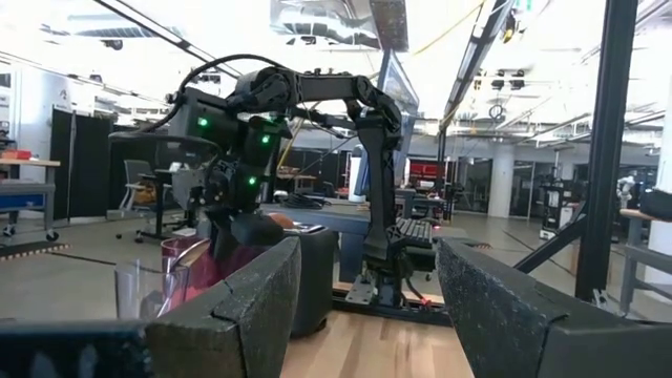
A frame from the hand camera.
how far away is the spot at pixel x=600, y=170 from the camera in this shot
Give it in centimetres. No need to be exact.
Close to 61 cm.
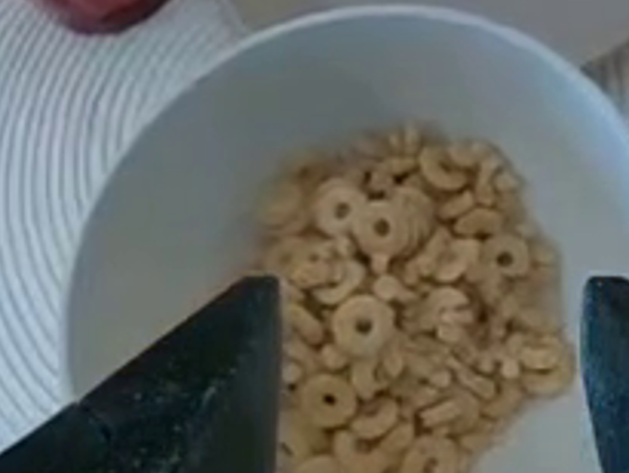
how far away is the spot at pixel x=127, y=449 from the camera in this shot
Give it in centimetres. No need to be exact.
Close to 7 cm.
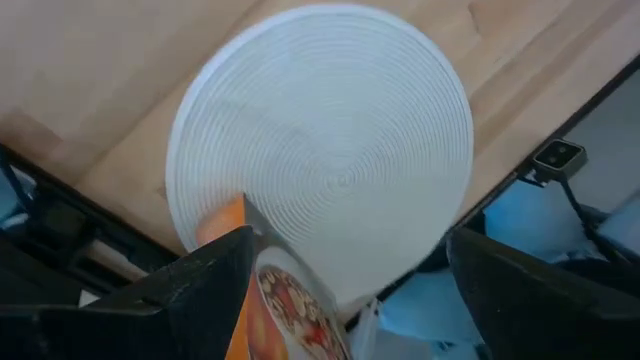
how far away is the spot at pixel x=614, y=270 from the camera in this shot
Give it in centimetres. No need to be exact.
Close to 72 cm.
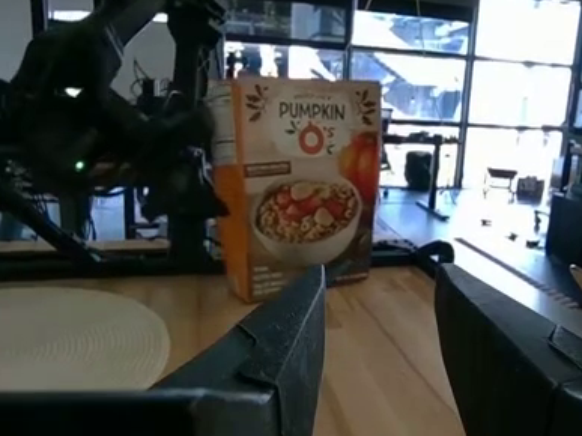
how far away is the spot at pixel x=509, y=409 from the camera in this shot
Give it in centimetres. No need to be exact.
Close to 7 cm.
